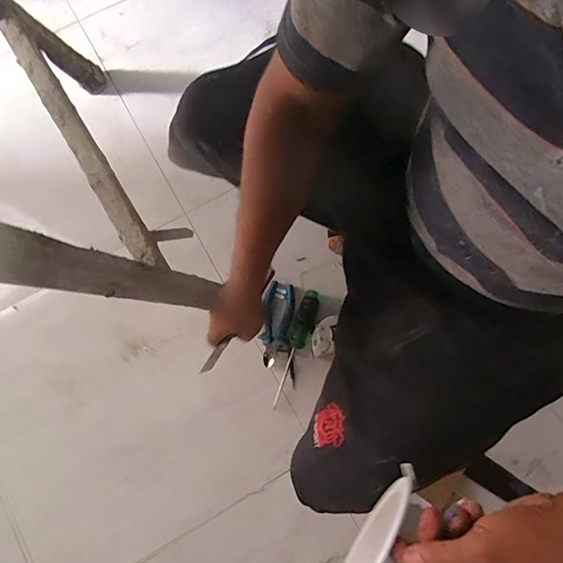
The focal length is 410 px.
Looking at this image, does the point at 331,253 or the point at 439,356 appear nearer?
the point at 439,356

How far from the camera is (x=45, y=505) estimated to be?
2.276 feet

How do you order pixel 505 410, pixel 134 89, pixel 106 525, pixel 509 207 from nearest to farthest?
1. pixel 509 207
2. pixel 505 410
3. pixel 106 525
4. pixel 134 89

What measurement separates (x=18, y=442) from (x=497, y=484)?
754 millimetres

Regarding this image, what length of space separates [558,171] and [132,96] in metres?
0.831

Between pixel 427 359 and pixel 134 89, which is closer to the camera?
pixel 427 359

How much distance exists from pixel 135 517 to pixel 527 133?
775 mm

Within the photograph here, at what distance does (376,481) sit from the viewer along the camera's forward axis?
45.3cm

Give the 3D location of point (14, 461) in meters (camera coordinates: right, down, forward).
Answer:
(-0.450, 0.303, 0.696)

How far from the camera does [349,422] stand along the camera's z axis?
1.549ft

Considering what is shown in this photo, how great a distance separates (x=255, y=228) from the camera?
1.534 ft

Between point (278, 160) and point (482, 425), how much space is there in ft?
1.171

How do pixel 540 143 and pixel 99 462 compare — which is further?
pixel 99 462

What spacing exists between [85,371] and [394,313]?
558 millimetres

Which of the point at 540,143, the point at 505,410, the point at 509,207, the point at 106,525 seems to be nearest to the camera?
the point at 540,143

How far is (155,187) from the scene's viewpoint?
0.819m

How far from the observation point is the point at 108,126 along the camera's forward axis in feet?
2.771

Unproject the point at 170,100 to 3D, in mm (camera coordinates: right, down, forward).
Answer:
(-227, -370, 847)

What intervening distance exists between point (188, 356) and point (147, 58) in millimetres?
624

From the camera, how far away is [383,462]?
448mm

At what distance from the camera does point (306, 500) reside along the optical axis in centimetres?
49.1

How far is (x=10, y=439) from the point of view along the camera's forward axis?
2.301ft

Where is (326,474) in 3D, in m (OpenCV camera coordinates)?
(0.051, 0.220, 0.472)
